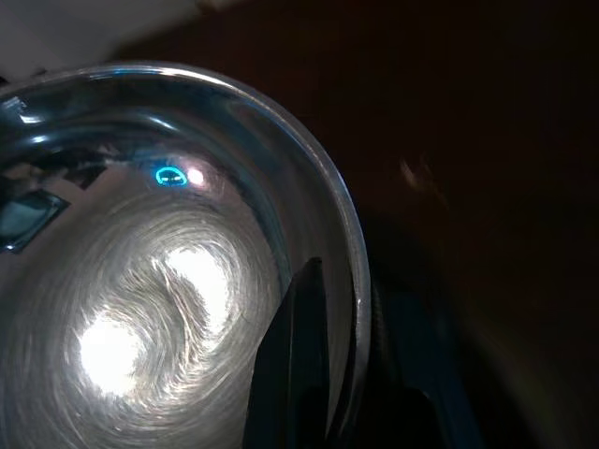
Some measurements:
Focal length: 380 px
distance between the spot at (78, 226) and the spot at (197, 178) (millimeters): 51
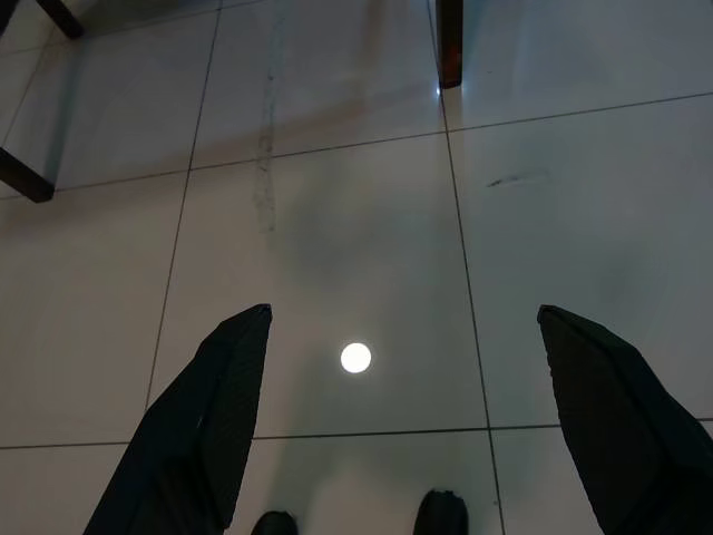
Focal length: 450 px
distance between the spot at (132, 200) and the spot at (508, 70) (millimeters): 845
